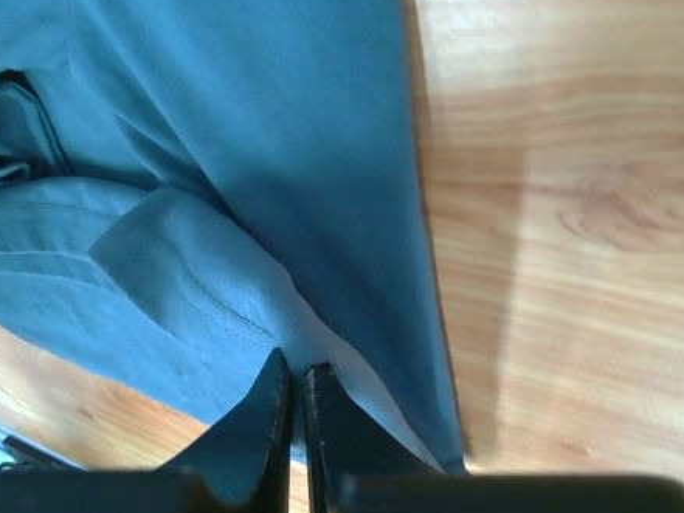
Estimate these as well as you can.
Would you say the point at <149, 157> sits under 30 cm away from the camera? (yes/no)
yes
Estimate the true distance between the point at <632, 30> and the point at <635, 68>.
~0.8 cm
What distance separates the point at <228, 13> from the camera?
~16.6 cm
how far the point at <228, 13> from the point at <292, 403>
~11.5 cm
